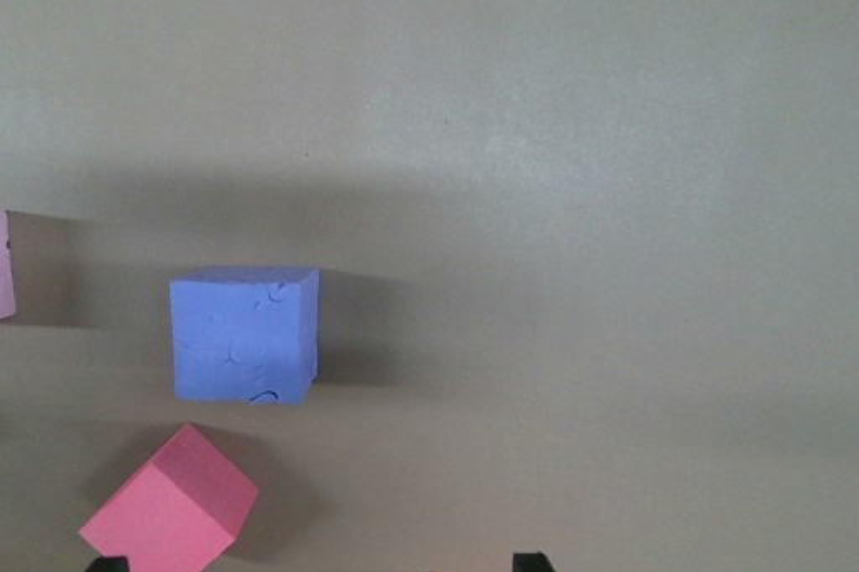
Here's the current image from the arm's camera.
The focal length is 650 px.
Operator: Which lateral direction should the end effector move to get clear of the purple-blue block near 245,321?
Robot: Right
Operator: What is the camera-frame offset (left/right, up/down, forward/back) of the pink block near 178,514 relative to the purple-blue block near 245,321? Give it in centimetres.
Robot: 3.9 cm to the left, 9.8 cm down and 2.4 cm forward
